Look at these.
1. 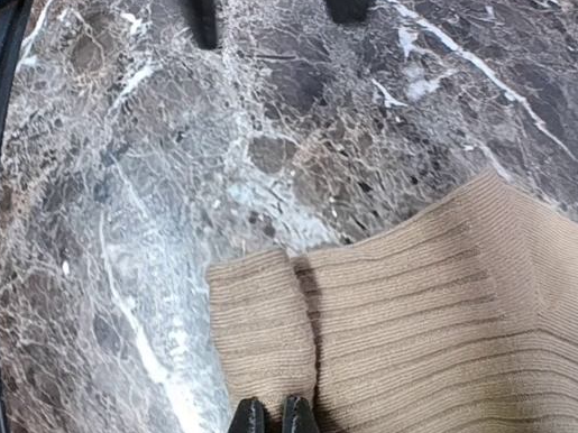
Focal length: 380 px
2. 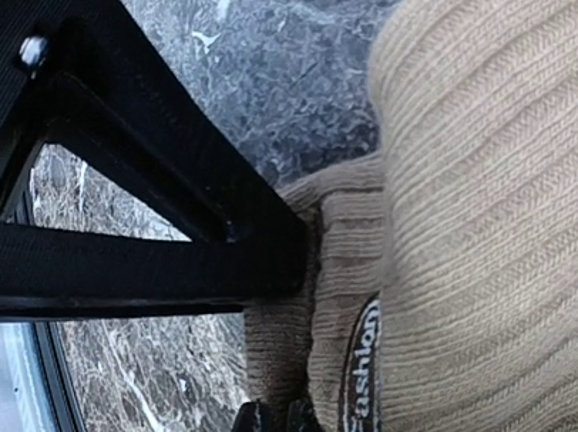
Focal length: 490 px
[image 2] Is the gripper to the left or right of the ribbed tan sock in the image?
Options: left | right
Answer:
left
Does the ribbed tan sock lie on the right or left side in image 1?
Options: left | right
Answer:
right
